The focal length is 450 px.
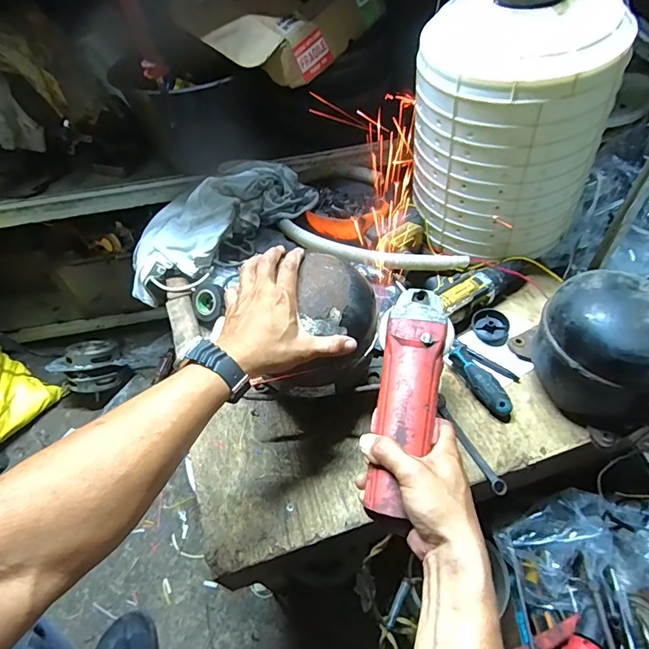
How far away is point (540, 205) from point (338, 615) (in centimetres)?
74.2

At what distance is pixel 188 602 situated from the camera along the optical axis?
789 mm

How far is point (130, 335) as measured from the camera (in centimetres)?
114.8

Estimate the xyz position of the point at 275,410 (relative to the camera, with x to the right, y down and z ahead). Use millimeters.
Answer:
(-70, 124, 646)

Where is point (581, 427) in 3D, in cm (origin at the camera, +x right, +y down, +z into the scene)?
(34.2, 13.7, 59.5)

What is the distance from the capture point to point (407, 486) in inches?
14.67

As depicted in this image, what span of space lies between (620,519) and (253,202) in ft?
2.423

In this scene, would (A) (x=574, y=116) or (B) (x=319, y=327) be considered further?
(A) (x=574, y=116)

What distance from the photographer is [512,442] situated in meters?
0.596

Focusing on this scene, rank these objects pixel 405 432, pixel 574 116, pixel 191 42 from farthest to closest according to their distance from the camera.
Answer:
1. pixel 191 42
2. pixel 574 116
3. pixel 405 432

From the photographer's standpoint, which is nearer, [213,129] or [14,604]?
[14,604]

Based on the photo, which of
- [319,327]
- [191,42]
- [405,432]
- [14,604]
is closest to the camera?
[14,604]

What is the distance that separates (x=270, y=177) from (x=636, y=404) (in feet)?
2.112

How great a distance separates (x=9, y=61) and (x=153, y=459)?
76.5cm

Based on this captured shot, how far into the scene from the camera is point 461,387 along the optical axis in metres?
0.650

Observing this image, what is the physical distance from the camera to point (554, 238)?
30.18 inches

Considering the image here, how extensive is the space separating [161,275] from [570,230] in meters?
0.743

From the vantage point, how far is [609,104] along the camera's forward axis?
59.1cm

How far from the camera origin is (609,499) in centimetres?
64.4

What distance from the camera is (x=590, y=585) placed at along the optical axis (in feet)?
2.035

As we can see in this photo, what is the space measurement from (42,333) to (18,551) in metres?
0.946

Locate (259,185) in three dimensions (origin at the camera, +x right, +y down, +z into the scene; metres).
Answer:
(-0.115, -0.246, 0.789)

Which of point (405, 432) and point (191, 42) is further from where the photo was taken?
point (191, 42)
